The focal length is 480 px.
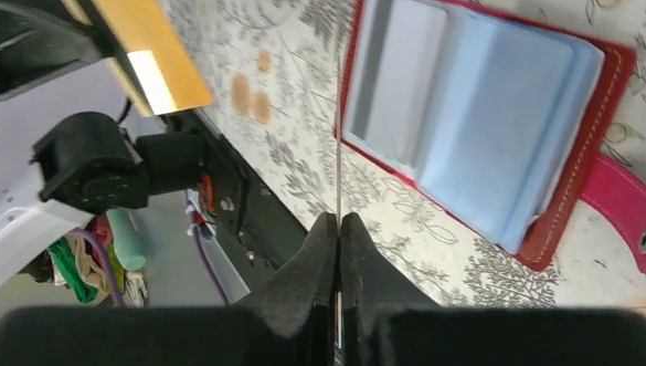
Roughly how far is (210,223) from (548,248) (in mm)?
404

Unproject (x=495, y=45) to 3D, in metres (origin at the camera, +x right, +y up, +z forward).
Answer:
(0.077, 0.061, 0.207)

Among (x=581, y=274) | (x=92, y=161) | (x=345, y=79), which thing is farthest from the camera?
(x=92, y=161)

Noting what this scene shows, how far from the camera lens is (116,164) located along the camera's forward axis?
1.422 ft

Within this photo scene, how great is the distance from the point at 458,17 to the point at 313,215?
7.69 inches

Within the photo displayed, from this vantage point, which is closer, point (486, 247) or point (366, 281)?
point (366, 281)

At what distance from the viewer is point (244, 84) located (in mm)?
426

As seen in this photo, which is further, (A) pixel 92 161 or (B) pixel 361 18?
(A) pixel 92 161

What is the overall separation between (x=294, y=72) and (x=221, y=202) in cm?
18.7

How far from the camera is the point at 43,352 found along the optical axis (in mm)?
33

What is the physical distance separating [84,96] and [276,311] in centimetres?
76.5

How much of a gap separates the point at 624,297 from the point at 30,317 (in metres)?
0.214

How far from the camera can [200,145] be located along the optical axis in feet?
1.645

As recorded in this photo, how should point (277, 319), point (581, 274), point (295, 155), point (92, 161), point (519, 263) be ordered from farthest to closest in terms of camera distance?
point (92, 161), point (295, 155), point (519, 263), point (581, 274), point (277, 319)

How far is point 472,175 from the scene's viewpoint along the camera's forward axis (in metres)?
0.229

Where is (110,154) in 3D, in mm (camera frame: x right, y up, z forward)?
(-187, 26, 429)

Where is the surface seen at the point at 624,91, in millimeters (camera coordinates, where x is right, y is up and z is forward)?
(114, 35, 174)

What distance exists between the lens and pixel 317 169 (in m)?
0.354

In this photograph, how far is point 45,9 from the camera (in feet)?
0.749

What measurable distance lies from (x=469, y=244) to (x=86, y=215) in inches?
14.25

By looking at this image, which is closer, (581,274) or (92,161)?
(581,274)

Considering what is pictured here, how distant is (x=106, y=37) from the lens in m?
0.228

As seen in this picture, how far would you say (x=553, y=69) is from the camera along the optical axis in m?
0.187
